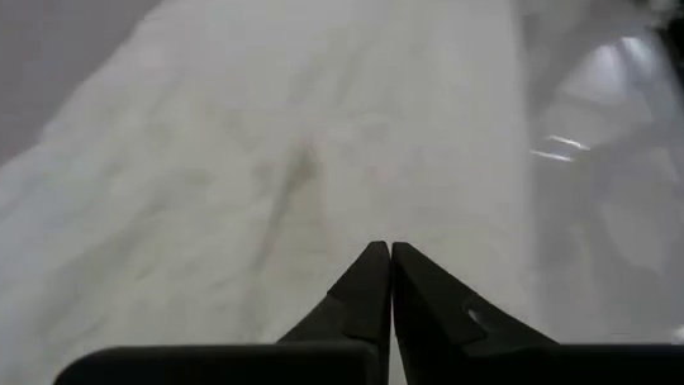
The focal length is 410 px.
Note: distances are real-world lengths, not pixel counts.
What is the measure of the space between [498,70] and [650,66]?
0.19 m

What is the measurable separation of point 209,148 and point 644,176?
0.29 meters

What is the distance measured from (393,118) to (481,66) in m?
0.11

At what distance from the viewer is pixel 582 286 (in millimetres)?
216

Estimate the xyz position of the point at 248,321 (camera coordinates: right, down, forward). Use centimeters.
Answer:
(-3.7, 5.1, 16.5)

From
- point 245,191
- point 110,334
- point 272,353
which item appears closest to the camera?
point 272,353

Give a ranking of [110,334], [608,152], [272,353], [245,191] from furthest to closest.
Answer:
[608,152] → [245,191] → [110,334] → [272,353]

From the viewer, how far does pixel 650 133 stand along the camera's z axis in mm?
318

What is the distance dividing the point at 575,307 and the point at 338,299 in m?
0.18

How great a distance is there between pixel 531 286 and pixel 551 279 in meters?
0.02

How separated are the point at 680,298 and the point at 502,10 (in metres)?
0.28

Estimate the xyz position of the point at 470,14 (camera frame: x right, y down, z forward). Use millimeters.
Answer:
(116, -161, 366)

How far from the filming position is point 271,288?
0.579 feet

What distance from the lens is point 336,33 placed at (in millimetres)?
304

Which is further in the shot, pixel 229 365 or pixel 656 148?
pixel 656 148

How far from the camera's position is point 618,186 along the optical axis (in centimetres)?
27.1

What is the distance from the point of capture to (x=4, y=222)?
0.16 m

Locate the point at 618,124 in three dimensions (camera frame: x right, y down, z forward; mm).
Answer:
(218, -53, 316)

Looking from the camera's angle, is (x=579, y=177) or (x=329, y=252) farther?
(x=579, y=177)

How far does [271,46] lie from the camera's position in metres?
0.28

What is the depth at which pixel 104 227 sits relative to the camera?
0.548 feet

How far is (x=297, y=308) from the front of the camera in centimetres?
17.4

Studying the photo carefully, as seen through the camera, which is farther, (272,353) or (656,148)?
(656,148)
